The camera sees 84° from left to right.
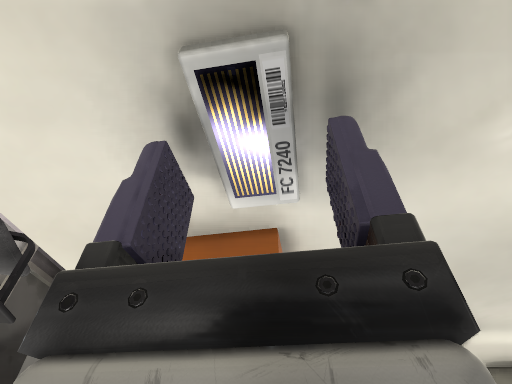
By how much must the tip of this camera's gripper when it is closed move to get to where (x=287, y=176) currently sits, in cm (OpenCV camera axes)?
(1.8, 0.5, 2.1)

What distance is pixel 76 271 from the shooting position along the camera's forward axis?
0.243 ft

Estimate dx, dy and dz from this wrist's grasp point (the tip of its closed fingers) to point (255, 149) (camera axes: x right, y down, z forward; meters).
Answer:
(0.001, -0.007, 0.007)

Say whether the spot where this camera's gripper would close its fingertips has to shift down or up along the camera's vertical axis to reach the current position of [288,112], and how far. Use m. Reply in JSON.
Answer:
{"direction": "up", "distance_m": 0.021}

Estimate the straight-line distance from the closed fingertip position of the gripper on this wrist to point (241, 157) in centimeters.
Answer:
1.3

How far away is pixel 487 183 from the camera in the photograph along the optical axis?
0.168 meters

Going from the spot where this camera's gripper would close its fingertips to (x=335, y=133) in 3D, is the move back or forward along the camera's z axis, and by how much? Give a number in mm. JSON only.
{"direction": "back", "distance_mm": 26}

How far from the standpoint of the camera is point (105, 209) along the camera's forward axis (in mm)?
186

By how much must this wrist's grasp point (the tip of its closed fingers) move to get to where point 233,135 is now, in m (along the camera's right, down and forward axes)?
(-0.009, -0.013, 0.001)

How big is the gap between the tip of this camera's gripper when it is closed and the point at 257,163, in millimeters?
14

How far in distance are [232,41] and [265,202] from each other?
9.0 cm

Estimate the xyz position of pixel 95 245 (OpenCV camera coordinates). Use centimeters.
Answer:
(-4.8, 1.6, 8.6)

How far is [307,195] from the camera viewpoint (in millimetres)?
176

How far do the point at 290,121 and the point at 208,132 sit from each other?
38 mm

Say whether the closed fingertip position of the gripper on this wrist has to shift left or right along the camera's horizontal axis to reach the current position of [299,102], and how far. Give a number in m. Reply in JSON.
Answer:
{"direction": "right", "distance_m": 0.021}

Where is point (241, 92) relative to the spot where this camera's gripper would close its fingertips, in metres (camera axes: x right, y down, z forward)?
(-0.004, -0.027, -0.015)

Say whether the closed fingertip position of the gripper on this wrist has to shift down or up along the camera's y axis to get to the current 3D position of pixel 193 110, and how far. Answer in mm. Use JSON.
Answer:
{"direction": "up", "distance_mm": 24}

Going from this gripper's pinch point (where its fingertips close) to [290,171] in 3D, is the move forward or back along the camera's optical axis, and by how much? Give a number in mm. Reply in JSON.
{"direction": "forward", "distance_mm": 18}

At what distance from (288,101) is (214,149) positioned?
43 mm

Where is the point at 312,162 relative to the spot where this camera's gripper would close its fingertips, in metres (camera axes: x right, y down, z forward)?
(0.033, -0.003, 0.025)
